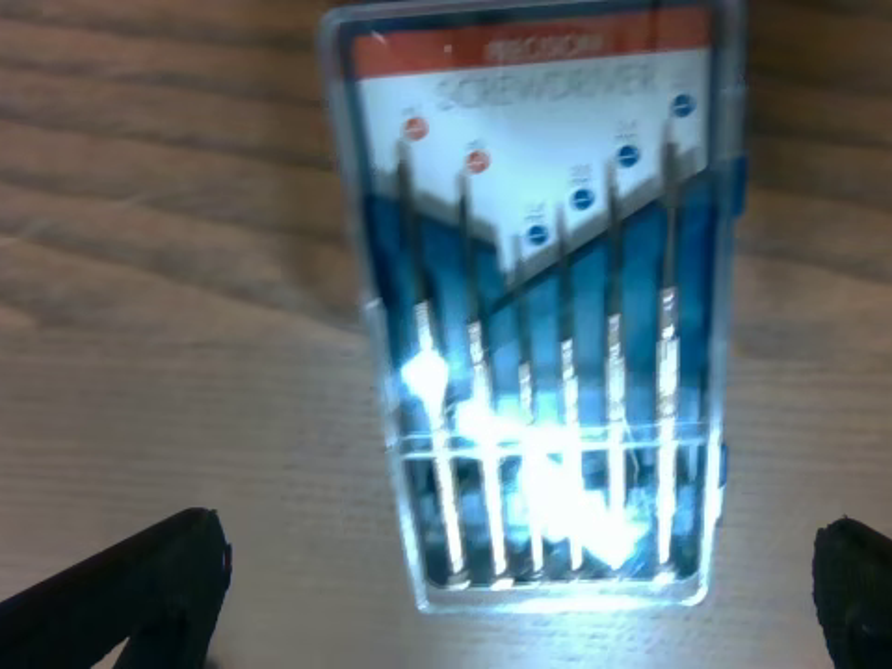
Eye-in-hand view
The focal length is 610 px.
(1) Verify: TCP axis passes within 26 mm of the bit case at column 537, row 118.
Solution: nope
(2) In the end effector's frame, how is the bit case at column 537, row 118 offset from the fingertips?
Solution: 4 mm right, 59 mm up and 50 mm forward
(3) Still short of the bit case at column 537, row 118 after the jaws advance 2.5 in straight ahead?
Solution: nope
